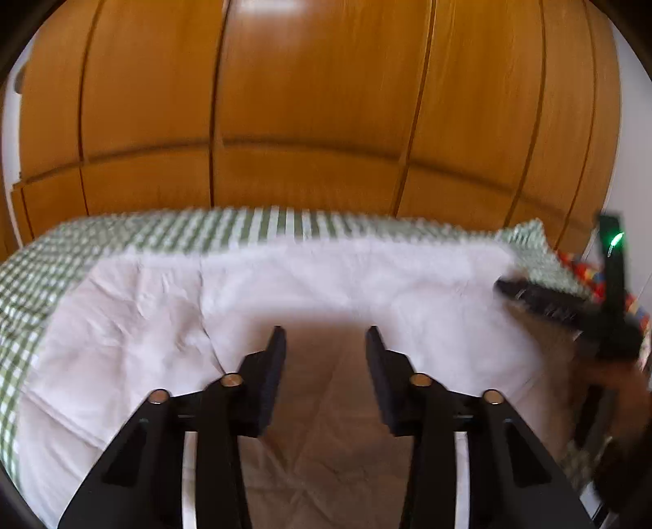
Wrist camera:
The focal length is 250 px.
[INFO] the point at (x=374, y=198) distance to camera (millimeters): 521
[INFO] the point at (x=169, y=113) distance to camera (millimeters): 347
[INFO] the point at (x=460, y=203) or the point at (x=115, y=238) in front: point at (x=115, y=238)
